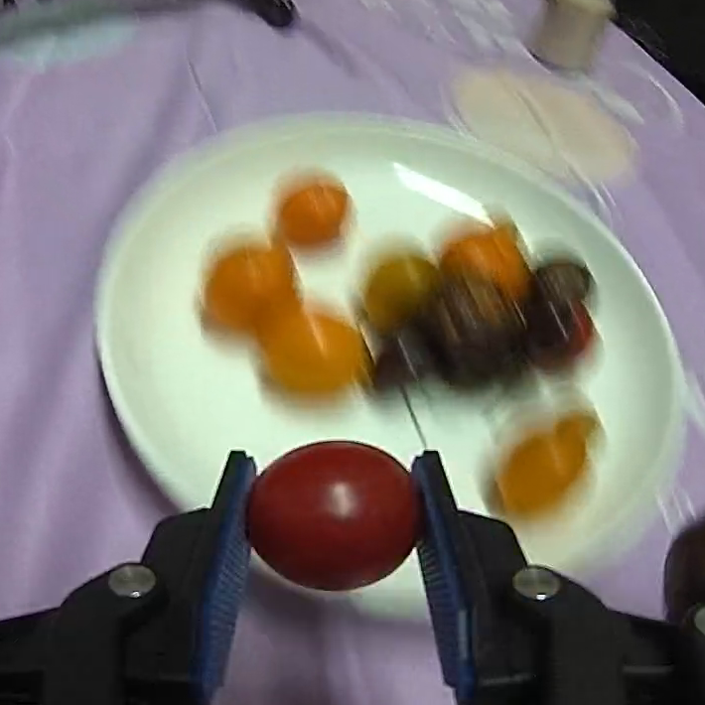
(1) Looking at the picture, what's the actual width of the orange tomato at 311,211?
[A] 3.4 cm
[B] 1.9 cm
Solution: [A]
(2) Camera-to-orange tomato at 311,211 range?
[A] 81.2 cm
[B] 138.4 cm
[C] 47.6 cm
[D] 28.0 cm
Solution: [D]
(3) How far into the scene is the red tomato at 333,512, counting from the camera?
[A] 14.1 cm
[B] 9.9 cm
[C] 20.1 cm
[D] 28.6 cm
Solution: [B]
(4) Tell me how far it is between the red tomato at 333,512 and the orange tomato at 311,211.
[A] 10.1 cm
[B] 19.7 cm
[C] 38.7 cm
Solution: [B]
